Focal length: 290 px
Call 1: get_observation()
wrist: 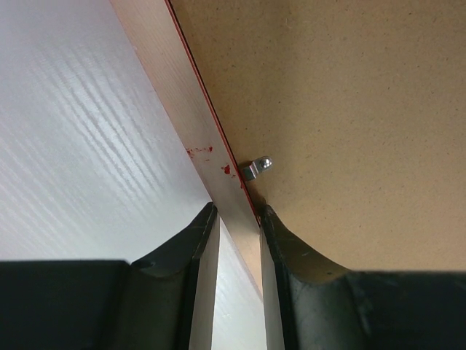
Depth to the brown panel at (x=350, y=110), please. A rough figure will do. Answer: about 131 mm
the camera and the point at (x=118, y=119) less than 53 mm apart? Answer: no
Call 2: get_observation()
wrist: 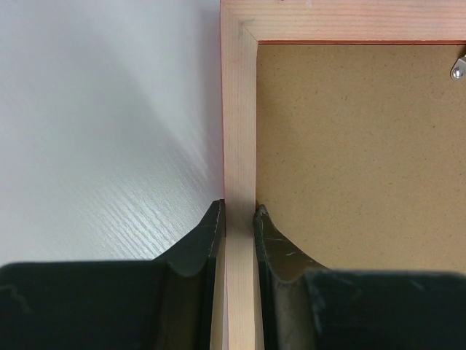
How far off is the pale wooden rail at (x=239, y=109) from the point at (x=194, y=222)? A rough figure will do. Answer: about 66 mm
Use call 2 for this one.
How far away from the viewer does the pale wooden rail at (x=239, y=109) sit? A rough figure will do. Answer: about 124 mm
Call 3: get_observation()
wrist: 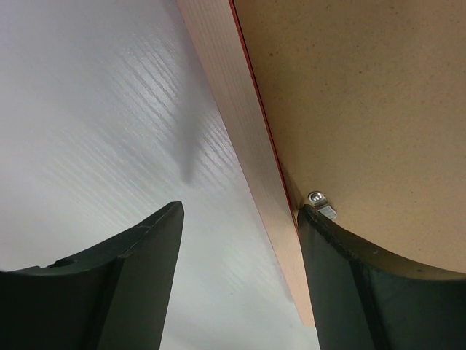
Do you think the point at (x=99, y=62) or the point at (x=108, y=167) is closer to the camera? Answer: the point at (x=99, y=62)
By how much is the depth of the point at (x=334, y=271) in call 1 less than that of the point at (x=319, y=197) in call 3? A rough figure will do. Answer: 82 mm
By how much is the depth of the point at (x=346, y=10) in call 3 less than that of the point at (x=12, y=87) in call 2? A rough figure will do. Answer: 31 mm
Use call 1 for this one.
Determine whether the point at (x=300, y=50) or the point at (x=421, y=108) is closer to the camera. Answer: the point at (x=300, y=50)
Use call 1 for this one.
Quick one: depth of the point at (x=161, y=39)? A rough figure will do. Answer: about 105 mm
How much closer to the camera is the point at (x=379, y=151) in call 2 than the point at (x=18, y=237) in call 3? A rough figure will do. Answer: 51 mm
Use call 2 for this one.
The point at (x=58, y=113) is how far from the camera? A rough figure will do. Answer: about 131 mm
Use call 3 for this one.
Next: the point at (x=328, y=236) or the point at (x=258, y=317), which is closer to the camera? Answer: the point at (x=328, y=236)
